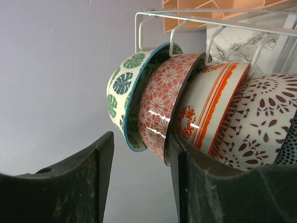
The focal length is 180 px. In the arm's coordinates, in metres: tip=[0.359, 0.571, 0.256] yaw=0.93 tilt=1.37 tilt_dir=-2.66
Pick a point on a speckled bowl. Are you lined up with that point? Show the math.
Speckled bowl: pixel (288, 151)
Where the gripper would land if lowered vertically: (151, 133)
Gap right in the image ≈ 0.060 m
Gap up in the image ≈ 0.013 m (as if seen from straight overhead; perspective puts the point's pixel below the landing spot)
Image right, in the arm's axes = (cos(yaw), sin(yaw)) = (cos(0.93), sin(0.93)) = (0.598, 0.802)
Image up, in the arm's axes = (-sin(yaw), cos(yaw)) = (-0.802, 0.598)
Move = gap right × image right + gap up × image up = 0.060 × (0.598, 0.802) + 0.013 × (-0.802, 0.598) = (0.025, 0.056) m
Target = tip + move = (0.359, 0.571) + (0.025, 0.056) = (0.384, 0.627) m
Distance to move = √(0.025² + 0.056²) = 0.061 m
Lined up (within 0.02 m)? 0.061 ≥ 0.02, so no
